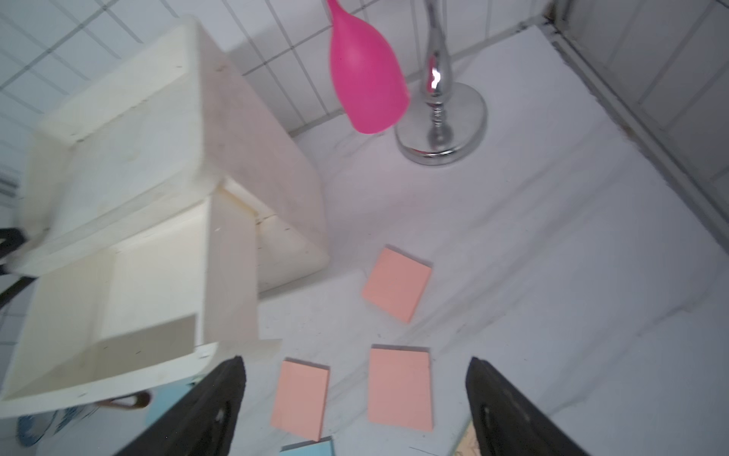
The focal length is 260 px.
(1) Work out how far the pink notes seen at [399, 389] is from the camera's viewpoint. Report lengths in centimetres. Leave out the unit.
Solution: 31
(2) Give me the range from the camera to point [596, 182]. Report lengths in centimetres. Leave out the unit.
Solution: 32
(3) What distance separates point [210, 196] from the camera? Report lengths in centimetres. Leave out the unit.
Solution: 22
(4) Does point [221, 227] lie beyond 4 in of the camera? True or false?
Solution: True
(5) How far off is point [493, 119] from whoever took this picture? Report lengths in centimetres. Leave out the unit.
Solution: 41
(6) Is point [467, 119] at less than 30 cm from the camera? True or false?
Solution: False
